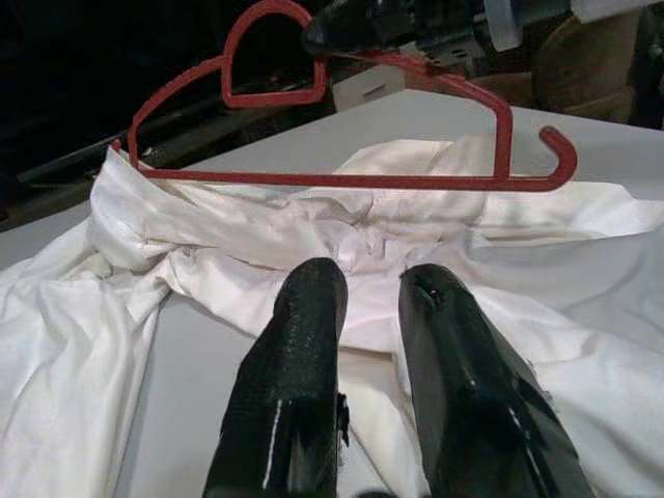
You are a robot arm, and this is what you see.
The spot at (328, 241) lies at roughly 0.283 m from the camera.
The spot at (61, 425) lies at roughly 0.207 m from the camera.
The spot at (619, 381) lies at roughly 0.149 m from the camera.
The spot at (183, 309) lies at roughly 0.299 m from the camera.
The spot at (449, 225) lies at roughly 0.259 m from the camera.
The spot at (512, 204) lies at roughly 0.262 m from the camera.
